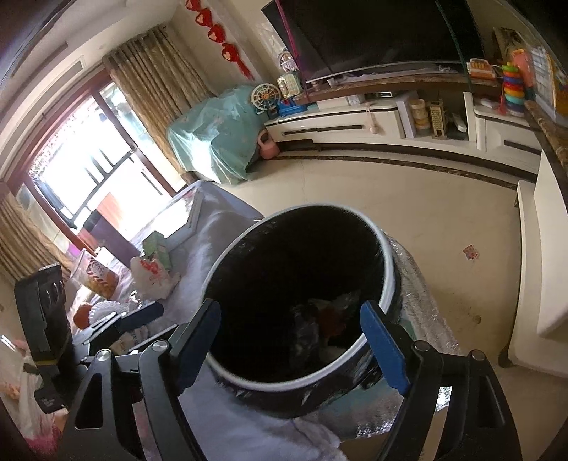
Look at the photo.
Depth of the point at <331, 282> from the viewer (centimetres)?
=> about 28.3 centimetres
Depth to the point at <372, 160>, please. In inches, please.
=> about 43.2 inches
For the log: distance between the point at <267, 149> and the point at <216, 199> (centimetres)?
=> about 134.3 centimetres
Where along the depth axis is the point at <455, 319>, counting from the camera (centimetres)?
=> about 44.6 centimetres
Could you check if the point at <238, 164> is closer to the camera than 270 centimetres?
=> yes
